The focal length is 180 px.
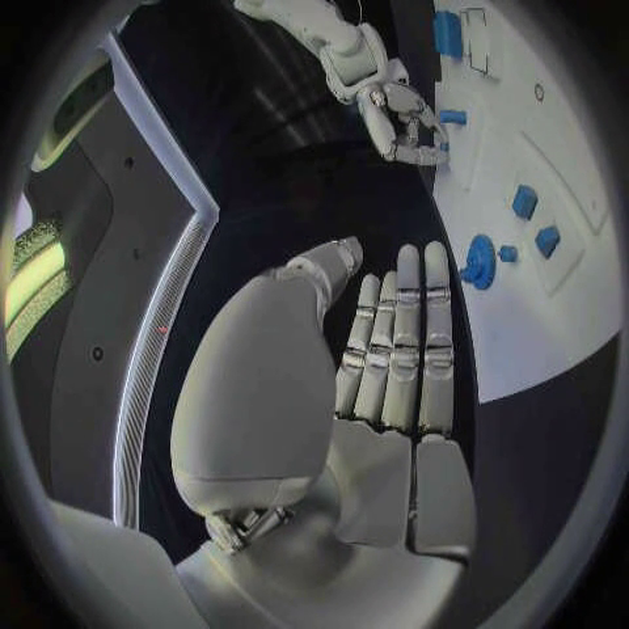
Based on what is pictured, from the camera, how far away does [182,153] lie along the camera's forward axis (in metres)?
1.198

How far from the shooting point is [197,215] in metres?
1.439

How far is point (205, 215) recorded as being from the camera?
4.944 ft

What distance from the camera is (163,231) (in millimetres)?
1184

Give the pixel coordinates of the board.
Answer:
(537, 308)

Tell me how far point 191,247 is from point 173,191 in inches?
19.20

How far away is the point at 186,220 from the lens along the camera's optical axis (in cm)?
136.7

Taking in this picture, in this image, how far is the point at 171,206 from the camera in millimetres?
1212

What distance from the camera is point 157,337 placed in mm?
1189

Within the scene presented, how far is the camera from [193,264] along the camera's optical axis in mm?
1442

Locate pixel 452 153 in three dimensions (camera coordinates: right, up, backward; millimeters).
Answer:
(229, 215, -195)

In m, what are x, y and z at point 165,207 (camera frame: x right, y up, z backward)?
(-1.381, 0.791, -1.168)
